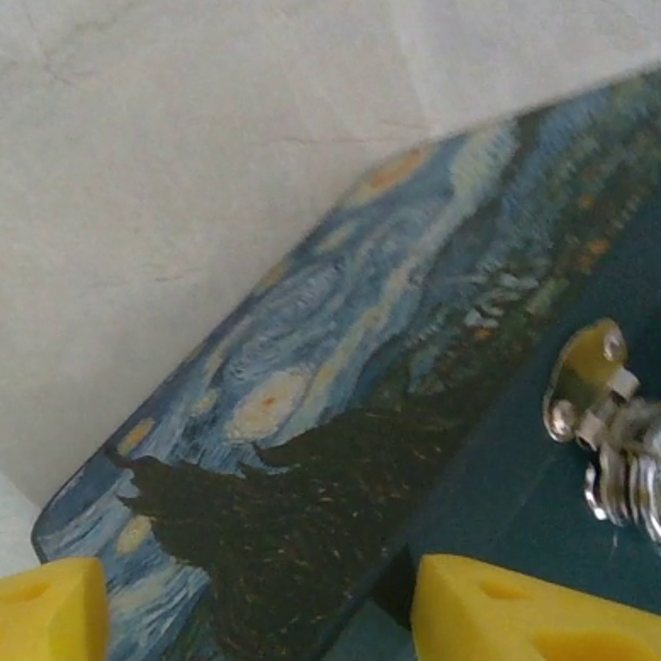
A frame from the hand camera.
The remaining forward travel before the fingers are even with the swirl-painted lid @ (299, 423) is 4.0cm.
